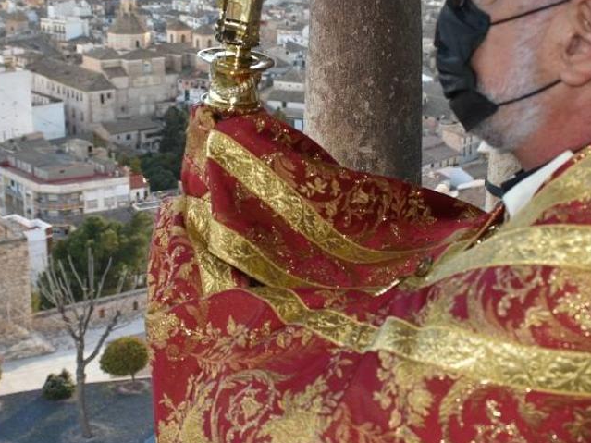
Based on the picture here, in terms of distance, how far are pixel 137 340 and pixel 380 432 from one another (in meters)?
12.2

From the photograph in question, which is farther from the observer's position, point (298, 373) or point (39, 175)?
point (39, 175)

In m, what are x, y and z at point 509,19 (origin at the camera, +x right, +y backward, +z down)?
(0.28, -1.27, -0.26)

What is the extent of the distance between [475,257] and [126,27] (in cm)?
3402

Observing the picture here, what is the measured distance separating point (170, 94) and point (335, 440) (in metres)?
27.3

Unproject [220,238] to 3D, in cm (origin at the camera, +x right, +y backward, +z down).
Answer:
(-12, -160, 3)

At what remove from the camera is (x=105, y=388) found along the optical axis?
14.2 metres

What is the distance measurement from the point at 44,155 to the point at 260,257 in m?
22.5

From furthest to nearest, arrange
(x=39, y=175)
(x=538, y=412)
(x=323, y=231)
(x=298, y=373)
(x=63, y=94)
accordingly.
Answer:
(x=63, y=94), (x=39, y=175), (x=323, y=231), (x=298, y=373), (x=538, y=412)

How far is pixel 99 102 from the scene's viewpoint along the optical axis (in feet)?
93.2

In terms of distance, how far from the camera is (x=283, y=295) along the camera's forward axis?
1471 mm

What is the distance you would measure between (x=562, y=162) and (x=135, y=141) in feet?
86.3

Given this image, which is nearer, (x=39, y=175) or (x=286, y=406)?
(x=286, y=406)

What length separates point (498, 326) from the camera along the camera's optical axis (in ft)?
3.41

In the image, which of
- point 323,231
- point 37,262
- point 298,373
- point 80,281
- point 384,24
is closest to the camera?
point 298,373

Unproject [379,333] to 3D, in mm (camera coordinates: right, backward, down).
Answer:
(97, -1145, 128)

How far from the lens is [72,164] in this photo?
22.1 m

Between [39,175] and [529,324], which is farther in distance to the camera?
[39,175]

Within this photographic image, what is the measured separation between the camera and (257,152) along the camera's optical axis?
1686mm

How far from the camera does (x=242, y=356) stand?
4.43 ft

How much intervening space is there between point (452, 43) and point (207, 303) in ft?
1.76

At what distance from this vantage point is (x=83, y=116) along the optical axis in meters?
28.6

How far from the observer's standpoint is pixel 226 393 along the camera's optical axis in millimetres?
1282
